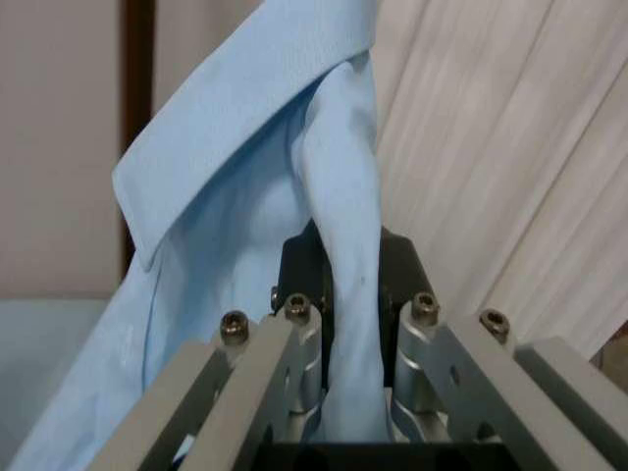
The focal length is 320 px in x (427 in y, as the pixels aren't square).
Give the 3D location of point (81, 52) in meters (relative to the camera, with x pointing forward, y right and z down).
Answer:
(0.461, -0.334, -0.203)

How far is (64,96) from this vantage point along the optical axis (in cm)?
47.1

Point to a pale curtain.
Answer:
(491, 147)

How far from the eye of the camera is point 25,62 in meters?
0.437

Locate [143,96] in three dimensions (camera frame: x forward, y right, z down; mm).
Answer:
(337, -178, -113)

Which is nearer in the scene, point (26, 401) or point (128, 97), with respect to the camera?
point (128, 97)

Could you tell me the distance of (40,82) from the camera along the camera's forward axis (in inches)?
17.85

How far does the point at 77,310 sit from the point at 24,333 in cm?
8.0

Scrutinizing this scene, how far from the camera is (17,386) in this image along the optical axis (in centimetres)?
55.8

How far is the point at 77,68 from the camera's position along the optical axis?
0.465 m

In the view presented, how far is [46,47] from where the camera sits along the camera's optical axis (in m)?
0.442

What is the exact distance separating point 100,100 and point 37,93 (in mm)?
76

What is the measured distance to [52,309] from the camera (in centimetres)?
57.2

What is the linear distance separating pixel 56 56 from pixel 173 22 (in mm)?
166

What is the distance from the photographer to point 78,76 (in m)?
0.469

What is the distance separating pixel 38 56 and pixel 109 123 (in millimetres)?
103
